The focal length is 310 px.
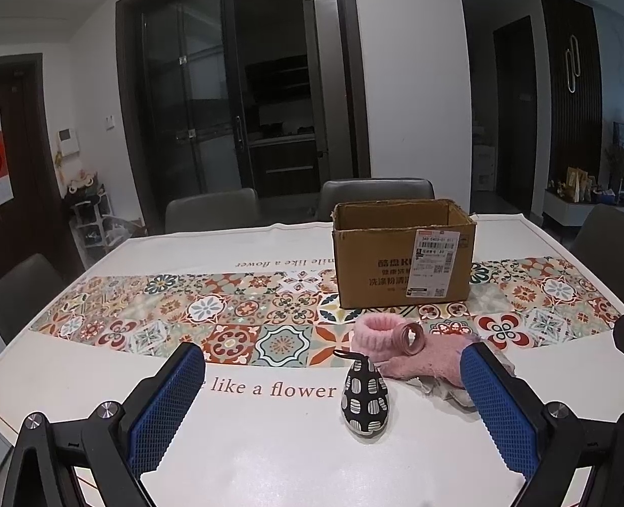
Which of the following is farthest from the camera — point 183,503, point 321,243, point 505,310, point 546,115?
point 546,115

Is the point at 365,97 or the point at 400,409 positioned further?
the point at 365,97

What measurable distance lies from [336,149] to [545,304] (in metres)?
1.56

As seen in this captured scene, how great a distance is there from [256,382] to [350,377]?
154 millimetres

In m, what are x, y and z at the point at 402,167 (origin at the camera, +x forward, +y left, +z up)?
(1.622, -0.495, 0.477)

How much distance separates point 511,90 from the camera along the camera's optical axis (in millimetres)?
2563

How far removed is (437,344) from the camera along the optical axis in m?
0.37

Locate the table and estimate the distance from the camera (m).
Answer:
(255,469), 0.287 m

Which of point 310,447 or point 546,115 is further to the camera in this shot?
point 546,115

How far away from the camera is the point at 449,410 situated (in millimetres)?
321

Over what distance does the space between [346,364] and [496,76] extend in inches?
156.38

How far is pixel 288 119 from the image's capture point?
364.0 centimetres

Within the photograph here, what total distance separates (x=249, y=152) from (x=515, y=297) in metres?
1.67

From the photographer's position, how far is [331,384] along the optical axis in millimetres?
395

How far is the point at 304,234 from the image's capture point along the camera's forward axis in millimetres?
883

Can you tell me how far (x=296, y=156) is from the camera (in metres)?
3.54

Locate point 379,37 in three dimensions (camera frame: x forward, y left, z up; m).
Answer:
(1.312, -0.331, 1.138)

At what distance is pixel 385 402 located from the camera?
327 mm
